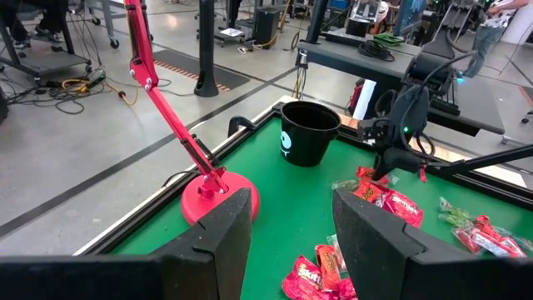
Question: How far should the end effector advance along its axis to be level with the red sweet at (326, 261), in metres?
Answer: 0.253 m

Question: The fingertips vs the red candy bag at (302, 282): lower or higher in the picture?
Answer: higher

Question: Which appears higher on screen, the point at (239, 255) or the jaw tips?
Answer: the jaw tips

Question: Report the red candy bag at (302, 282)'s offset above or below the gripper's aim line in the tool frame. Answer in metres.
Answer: 0.271 m down

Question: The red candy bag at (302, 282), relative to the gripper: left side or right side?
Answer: right

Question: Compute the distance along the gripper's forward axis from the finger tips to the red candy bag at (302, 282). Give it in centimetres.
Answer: 22.3 cm

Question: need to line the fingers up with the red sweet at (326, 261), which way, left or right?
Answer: right

